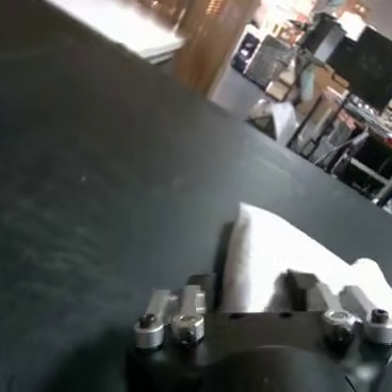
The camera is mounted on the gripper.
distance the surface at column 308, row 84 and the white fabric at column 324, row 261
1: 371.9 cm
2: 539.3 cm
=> 1
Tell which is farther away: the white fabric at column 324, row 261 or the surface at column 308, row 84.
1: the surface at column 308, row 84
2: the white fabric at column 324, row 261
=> 1
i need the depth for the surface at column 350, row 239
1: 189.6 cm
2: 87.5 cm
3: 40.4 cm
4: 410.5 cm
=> 3
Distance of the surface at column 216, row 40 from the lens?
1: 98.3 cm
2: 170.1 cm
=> 1
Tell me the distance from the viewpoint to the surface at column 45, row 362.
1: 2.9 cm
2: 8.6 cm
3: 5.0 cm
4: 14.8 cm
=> 4
